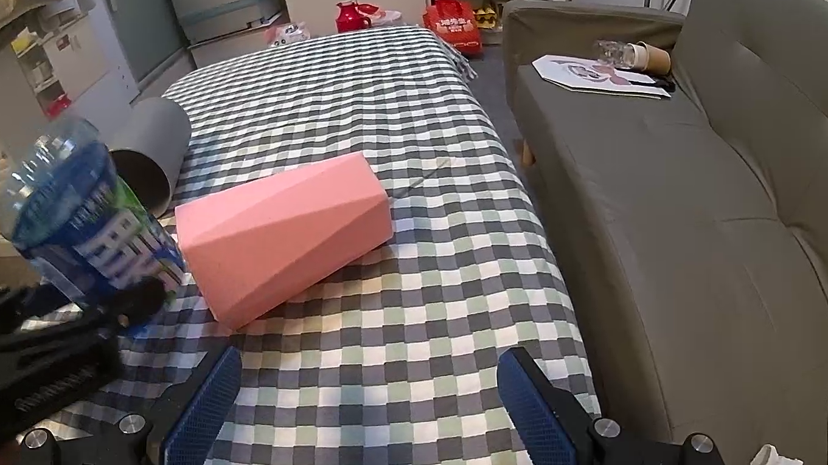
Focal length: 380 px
- Assuming grippers parked at each side edge of the image and the closer one picks things up, will the left gripper pick up the tube near (152, 152)?
a) yes
b) no
- a
- Should the operator aim the camera further left or right to push the bottle near (85, 228) out of the frame sooner?
a) left
b) right
- b
